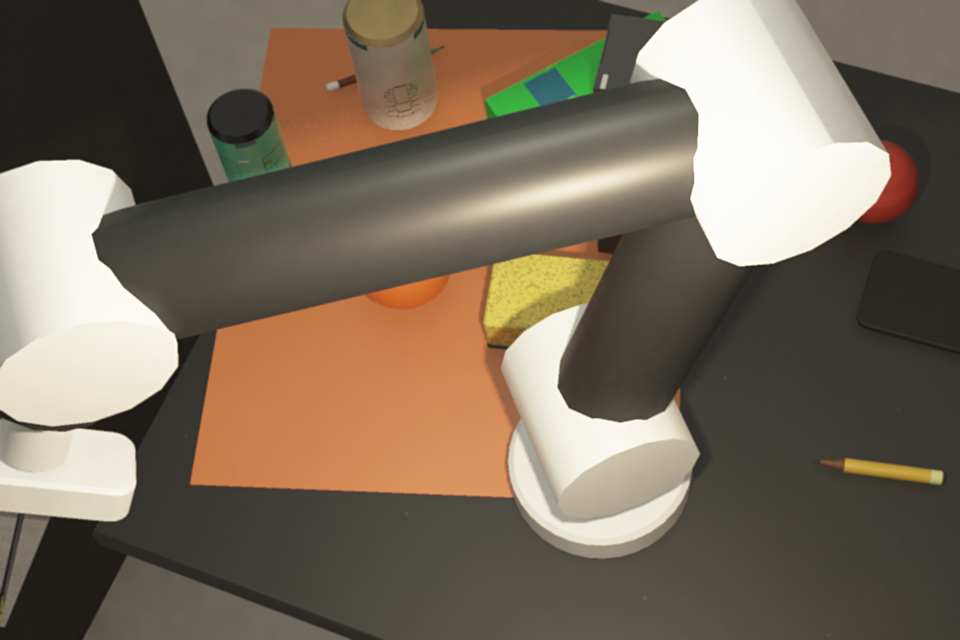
1. What distance is the can at pixel (391, 61) from the camera at (mm)?
1290
2. Does the camera see the pen at pixel (885, 470) from a shorter distance than the spot at (779, 191)? (yes/no)
No.
3. What's the distance from my viewpoint to the spot at (232, 119) (mm)?
1230
4. camera to the spot at (70, 310) distance pls
Answer in mm.
845
5. Can you tell how far the spot at (86, 612) is from the camera (mm)?
2096
6. Guess how far the spot at (559, 430) is from the lens. Answer in mm.
1064
